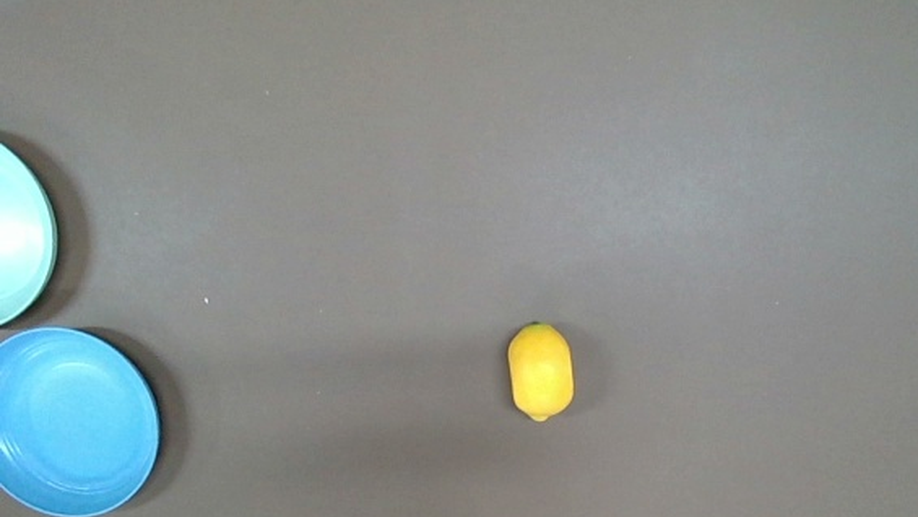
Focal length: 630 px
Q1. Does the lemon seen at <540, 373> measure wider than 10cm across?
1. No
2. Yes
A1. 1.

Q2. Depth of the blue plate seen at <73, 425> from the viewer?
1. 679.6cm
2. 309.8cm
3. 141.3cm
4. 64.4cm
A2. 4.

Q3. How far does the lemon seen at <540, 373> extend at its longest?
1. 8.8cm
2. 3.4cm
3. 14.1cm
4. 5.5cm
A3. 1.

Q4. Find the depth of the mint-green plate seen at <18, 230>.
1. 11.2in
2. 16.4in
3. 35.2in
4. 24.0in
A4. 4.

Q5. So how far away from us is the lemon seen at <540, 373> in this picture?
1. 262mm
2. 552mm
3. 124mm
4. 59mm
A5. 2.

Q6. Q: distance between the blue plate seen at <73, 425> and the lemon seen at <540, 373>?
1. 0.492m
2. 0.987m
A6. 1.

